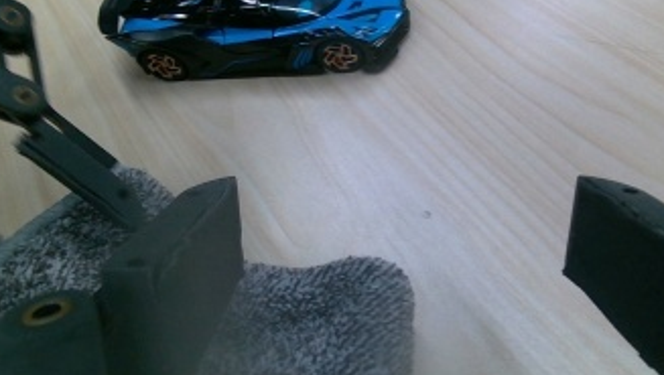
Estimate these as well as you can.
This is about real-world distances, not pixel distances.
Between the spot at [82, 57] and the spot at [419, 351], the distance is 242 mm.
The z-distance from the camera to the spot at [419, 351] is 152 mm.
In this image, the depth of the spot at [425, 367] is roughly 149 mm.
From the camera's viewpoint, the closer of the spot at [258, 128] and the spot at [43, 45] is the spot at [258, 128].
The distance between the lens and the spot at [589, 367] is 140 mm.
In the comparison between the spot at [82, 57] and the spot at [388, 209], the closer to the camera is the spot at [388, 209].
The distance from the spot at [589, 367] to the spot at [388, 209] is 89 mm.
